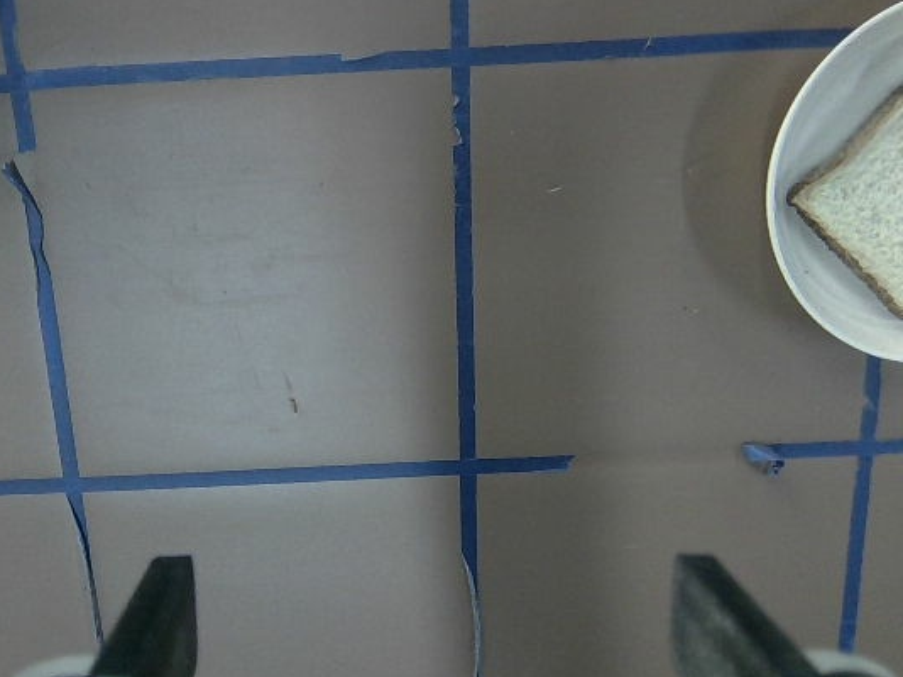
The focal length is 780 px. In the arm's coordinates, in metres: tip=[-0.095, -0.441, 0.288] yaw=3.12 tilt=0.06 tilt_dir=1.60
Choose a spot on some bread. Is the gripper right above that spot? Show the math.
Bread: at (848, 198)
Spot straight below the gripper: (389, 304)
Gap right in the image ≈ 0.246 m
Gap up in the image ≈ 0.055 m
Image right, in the arm's axes = (cos(yaw), sin(yaw)) = (cos(3.12), sin(3.12)) = (-1.000, 0.022)
Image up, in the arm's axes = (-sin(yaw), cos(yaw)) = (-0.022, -1.000)
Move = gap right · image right + gap up · image up = 0.246 · (-1.000, 0.022) + 0.055 · (-0.022, -1.000) = (-0.247, -0.050) m
Target = tip + move = (-0.095, -0.441) + (-0.247, -0.050) = (-0.342, -0.491) m
Length of the move = √((-0.247)² + (-0.050)²) = 0.252 m
Lined up (within 0.02 m)? 0.252 ≥ 0.02, so no
